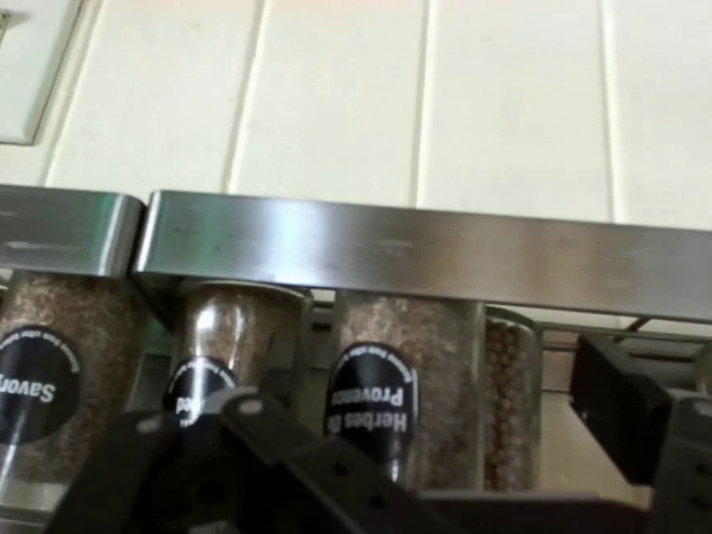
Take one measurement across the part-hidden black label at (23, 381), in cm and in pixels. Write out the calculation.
Real size ≈ 3.1 cm
Edge pixels: (23, 327), (23, 443)
Size in pixels = 443 - 327 = 116 px
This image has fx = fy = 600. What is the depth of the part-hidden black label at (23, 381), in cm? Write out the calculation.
Depth = focal length × real size / size in pixels = 600 × 3.1 / 116 = 16.0 cm
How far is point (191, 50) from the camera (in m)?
0.29
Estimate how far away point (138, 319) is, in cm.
18.1
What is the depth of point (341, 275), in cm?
15.6
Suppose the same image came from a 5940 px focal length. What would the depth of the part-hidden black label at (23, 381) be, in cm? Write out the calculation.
Depth = focal length × real size / size in pixels = 5940 × 3.1 / 116 = 158.7 cm
